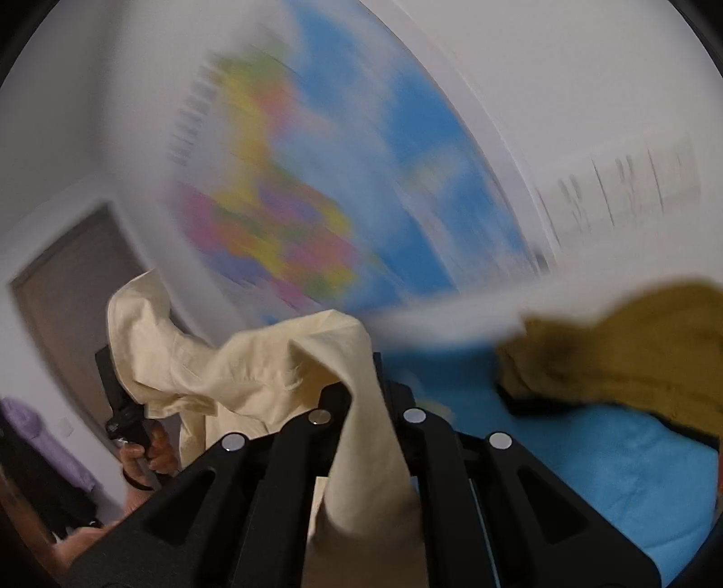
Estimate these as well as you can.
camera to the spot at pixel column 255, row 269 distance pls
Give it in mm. 644 millimeters.
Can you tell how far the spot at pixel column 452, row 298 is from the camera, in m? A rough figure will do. 0.38 meters.
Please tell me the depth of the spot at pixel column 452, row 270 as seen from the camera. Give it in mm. 363 millimeters.
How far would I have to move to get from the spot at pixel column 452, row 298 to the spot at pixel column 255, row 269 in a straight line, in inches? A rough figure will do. 19 inches.
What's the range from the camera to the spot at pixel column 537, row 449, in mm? 269 millimeters.
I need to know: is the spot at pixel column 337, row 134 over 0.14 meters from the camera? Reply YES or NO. YES.
